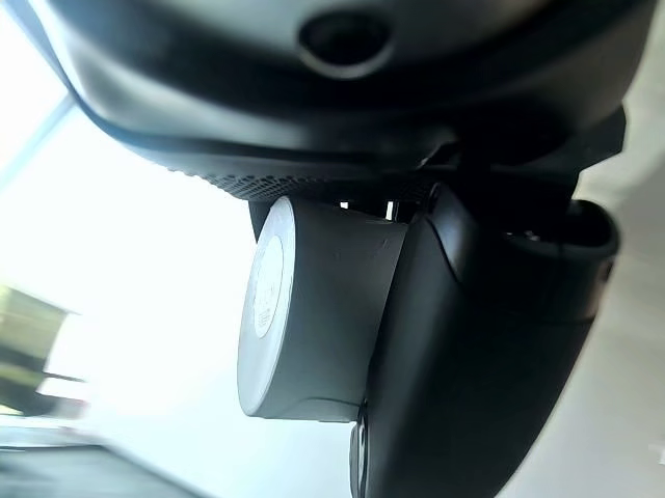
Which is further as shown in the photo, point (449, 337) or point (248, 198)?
point (248, 198)

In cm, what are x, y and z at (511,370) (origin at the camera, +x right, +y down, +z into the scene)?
(3.7, 2.5, 7.2)

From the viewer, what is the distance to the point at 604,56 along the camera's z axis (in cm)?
4.4

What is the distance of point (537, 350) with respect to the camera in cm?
7.0

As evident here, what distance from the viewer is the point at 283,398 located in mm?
91

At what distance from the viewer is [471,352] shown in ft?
0.230

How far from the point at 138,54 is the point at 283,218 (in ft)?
0.179

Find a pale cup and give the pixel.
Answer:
(311, 312)

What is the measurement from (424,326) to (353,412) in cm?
4.4

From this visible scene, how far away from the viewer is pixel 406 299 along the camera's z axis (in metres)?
0.080

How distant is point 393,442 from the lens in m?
0.081

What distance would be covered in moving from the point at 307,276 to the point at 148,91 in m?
0.052

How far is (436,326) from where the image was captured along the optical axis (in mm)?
71

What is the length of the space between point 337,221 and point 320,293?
2.2 centimetres

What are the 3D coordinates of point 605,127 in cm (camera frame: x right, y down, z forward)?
(4.7, -2.5, 5.8)

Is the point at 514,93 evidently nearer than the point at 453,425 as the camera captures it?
Yes

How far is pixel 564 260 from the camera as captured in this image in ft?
0.201

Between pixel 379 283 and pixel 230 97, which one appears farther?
pixel 379 283
